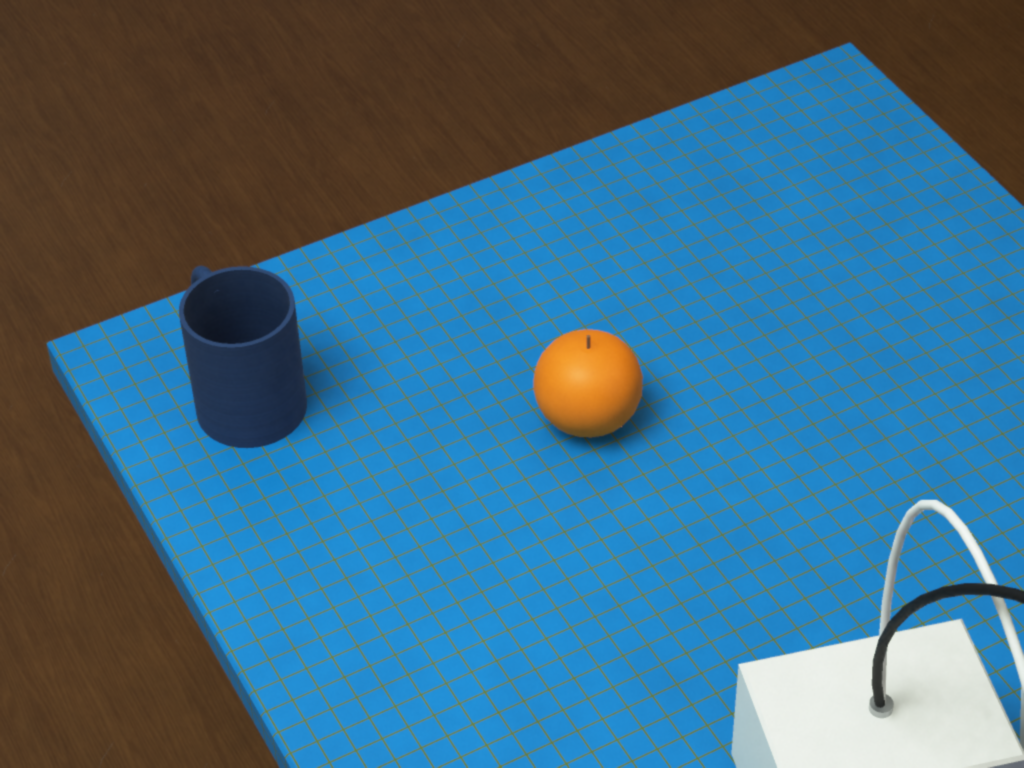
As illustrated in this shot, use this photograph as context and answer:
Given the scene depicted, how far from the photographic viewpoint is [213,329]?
1492mm

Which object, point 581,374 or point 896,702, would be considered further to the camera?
point 581,374

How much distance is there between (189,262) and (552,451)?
1186 millimetres

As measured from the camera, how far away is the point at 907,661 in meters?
1.249

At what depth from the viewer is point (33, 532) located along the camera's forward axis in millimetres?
2318

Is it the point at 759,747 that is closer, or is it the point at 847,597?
the point at 759,747

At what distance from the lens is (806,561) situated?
4.626ft

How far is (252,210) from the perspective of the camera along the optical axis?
104.05 inches

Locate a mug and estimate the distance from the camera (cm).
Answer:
(248, 374), 143.7 cm

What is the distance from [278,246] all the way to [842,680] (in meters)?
1.461

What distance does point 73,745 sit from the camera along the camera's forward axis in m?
2.139

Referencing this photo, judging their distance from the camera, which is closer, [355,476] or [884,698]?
[884,698]

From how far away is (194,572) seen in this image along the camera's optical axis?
1.414 m

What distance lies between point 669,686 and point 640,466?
6.72 inches

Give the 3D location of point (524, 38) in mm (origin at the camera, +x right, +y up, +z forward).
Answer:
(15, 422, 2850)

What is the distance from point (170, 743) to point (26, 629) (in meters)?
0.202

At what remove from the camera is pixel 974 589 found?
41.49 inches

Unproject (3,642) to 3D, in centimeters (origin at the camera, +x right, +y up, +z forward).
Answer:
(-48.4, -24.6, 222.3)
